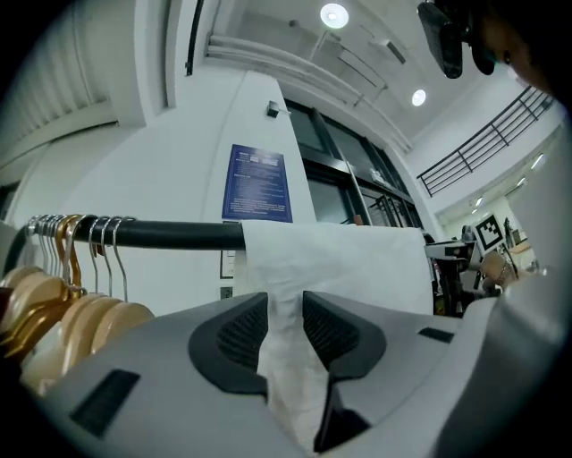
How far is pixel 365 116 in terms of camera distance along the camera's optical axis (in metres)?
2.547

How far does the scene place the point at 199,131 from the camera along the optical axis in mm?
604

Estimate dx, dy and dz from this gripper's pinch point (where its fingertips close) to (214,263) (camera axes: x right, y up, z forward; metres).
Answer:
(-0.244, -0.067, 0.310)

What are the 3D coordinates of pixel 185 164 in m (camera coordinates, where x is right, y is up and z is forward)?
(-0.455, 0.292, 0.505)

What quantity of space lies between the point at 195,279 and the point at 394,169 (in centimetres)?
465.2

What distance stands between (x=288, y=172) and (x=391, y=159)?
4284 millimetres

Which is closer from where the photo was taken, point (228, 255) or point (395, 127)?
point (228, 255)

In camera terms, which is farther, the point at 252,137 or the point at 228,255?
the point at 252,137

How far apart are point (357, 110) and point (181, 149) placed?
3826 mm

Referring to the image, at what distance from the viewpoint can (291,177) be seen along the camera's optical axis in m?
0.714

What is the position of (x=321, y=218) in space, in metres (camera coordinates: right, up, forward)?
(0.346, 0.086, 1.258)

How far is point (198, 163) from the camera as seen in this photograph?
533mm

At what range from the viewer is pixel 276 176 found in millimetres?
670

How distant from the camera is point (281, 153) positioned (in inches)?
30.19

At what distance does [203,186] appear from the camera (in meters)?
0.502

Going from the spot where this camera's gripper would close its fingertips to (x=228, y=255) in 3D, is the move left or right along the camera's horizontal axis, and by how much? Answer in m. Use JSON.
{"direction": "left", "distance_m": 0.205}

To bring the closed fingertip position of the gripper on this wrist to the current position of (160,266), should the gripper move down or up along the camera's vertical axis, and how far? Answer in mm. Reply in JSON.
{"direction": "down", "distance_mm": 73}

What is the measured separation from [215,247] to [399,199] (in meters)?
3.260

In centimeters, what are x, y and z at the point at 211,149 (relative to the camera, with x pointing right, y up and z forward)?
(-37.4, 39.8, 58.5)

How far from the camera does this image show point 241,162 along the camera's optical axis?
0.618m

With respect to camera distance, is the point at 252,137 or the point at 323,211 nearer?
the point at 252,137

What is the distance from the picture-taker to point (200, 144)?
574 mm

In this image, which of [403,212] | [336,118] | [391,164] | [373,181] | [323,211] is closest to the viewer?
[323,211]

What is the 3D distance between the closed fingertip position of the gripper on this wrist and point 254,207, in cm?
48.4

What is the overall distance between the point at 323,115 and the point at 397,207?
2476 mm

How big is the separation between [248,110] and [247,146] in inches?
19.65

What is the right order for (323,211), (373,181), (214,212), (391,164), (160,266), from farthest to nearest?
(391,164)
(373,181)
(323,211)
(214,212)
(160,266)
